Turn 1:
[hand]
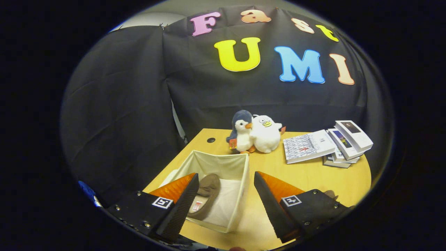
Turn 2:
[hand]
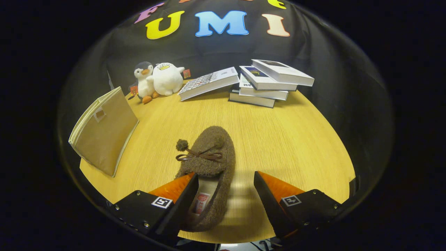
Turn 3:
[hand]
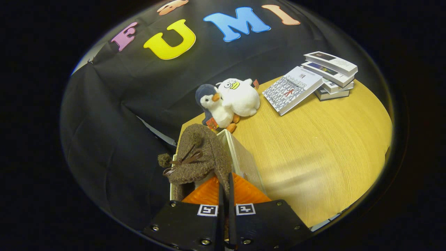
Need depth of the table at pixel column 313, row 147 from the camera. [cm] 27.3 centimetres
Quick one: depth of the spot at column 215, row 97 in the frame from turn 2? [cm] 40.3 centimetres
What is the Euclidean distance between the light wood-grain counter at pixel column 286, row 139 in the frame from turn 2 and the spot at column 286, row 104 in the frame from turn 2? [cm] 16.9 centimetres
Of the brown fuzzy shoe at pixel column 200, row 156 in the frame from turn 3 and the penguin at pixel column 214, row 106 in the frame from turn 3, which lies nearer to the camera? the brown fuzzy shoe
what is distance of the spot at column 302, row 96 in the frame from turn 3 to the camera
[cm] 33.0 centimetres
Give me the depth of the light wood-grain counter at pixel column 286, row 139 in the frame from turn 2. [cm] 25.7 centimetres
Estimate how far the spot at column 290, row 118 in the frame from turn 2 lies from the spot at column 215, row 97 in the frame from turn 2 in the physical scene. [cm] 27.0 centimetres
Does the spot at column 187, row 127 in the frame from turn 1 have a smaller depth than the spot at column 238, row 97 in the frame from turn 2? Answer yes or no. no
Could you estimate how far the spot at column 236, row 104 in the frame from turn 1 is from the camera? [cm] 81.6 centimetres
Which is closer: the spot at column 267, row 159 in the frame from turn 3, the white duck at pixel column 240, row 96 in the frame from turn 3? the spot at column 267, row 159 in the frame from turn 3
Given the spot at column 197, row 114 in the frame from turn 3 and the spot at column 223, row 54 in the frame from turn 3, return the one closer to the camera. the spot at column 223, row 54 in the frame from turn 3
